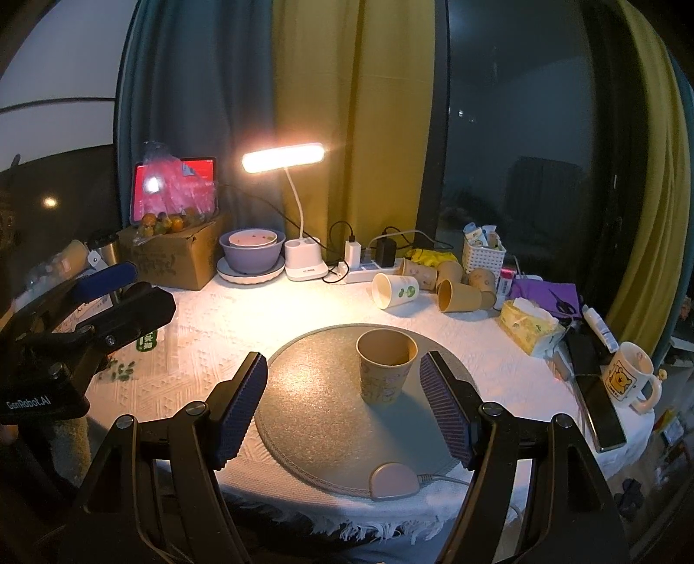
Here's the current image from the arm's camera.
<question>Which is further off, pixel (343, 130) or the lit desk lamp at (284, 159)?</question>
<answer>Pixel (343, 130).</answer>
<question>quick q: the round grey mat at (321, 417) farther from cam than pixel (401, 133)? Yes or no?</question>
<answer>No.</answer>
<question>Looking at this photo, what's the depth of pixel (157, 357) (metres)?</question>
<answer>About 0.352m.</answer>
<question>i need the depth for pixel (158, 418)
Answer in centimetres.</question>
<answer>About 25.6cm.</answer>
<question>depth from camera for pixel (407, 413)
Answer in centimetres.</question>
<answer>About 30.9cm.</answer>
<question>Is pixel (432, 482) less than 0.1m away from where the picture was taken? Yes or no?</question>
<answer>No.</answer>
